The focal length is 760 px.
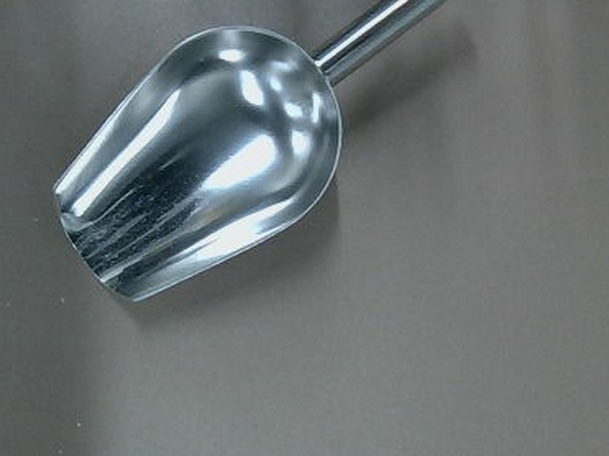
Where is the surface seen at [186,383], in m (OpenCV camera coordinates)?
(-0.058, 0.077, 0.370)

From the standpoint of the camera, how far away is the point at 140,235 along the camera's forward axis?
359 mm

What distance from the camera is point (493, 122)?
39.4 cm

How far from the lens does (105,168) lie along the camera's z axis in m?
0.35

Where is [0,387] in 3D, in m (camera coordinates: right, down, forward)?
(-0.150, 0.079, 0.362)

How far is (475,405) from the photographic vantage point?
383 millimetres

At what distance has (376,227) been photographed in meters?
0.39

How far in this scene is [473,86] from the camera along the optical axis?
0.40m

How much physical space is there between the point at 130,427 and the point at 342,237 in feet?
0.46

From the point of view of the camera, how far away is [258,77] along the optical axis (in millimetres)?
353

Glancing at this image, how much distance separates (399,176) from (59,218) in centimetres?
17.0

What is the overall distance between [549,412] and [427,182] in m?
0.13

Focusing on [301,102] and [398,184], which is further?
[398,184]

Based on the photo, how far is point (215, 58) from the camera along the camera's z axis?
1.143 feet

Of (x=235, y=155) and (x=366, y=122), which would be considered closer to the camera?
(x=235, y=155)

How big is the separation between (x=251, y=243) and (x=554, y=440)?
0.591 ft

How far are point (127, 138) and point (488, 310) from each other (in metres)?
0.20

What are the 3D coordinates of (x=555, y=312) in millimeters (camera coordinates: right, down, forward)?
(124, 42, 390)

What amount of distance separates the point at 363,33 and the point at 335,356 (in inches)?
6.09

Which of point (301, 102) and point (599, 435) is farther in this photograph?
point (599, 435)

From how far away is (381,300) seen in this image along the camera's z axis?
382mm
